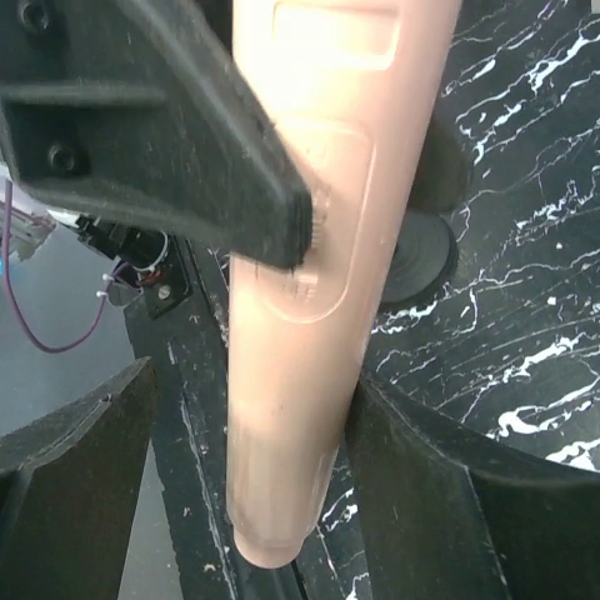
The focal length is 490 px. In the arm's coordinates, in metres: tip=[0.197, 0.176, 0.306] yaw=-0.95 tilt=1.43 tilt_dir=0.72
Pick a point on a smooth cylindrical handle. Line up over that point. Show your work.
Smooth cylindrical handle: pixel (344, 71)
Where the gripper would land: (463, 500)
Gap right in the picture ≈ 0.063 m (measured parallel to the ground, though from here the point appears left of the landing spot)
Gap up in the picture ≈ 0.006 m
Picture right, in the arm's axes = (cos(yaw), sin(yaw)) = (cos(-0.95), sin(-0.95)) = (0.582, -0.813)
Picture up, in the arm's axes = (-sin(yaw), cos(yaw)) = (0.813, 0.582)
Move = gap right * picture right + gap up * picture up = 0.063 * (0.582, -0.813) + 0.006 * (0.813, 0.582) = (0.042, -0.048) m
Goal = tip + move = (0.197, 0.176) + (0.042, -0.048) = (0.239, 0.128) m
Distance to move = sqrt(0.042^2 + (-0.048)^2) = 0.064 m
Lined up already (within 0.02 m)? 0.064 >= 0.02, so no
